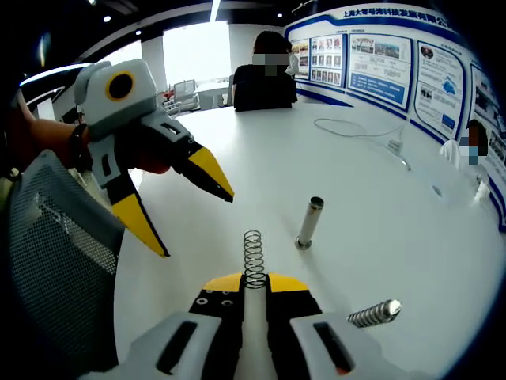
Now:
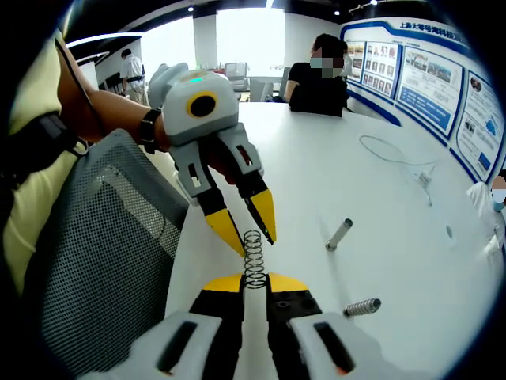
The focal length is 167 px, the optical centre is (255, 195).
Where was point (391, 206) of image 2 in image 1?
[367, 179]
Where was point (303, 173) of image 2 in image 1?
[253, 165]
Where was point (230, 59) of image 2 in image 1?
[178, 79]
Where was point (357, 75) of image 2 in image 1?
[305, 73]
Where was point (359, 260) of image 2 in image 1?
[347, 251]
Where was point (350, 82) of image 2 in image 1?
[299, 81]
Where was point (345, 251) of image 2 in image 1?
[321, 245]
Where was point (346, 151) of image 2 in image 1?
[301, 135]
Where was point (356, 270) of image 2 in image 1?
[347, 265]
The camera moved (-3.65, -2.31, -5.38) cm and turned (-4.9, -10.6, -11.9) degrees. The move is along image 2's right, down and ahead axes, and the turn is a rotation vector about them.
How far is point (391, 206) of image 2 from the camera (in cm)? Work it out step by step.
Match in image 1: (367, 179)
Lens distortion: too large to triangulate
Depth: about 25.0 cm
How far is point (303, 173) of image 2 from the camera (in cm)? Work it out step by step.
Match in image 1: (253, 165)
Lens distortion: small
Without the rotation = (253, 165) rotated by (4.9, 10.6, 11.9) degrees = (292, 153)
Shift in y = 153 - 173 = -20 px
Pixels from centre = 153 - 195 = -42 px
Depth = (focal length * move down - pixels from centre * move ahead) / shift = (167 * (-2.31) - (-42) * (-5.38)) / (-20) = (-385.77 - 225.96) / (-20) = -611.73 / (-20) = 30.6 cm
